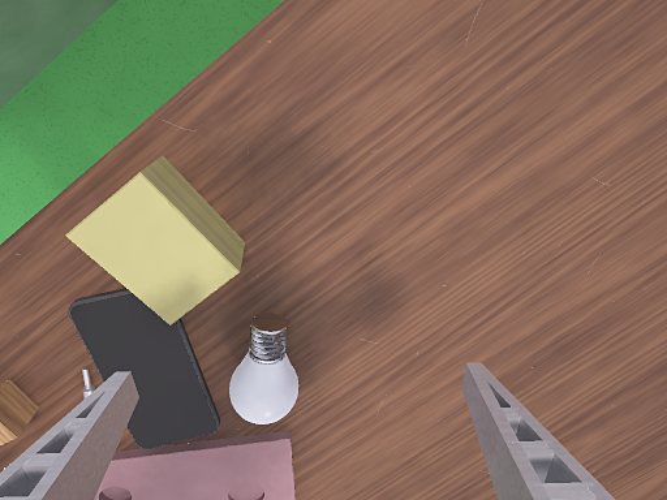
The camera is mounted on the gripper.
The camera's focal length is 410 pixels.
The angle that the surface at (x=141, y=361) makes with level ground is 0 deg.
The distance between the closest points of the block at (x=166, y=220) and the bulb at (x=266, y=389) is 4.1 cm.
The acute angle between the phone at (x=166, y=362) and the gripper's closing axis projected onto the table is 81 deg.
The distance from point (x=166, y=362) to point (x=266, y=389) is 8.3 cm.
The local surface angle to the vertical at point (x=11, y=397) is 0 deg.
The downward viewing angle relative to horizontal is 66 deg.
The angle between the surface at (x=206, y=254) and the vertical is 90 deg.
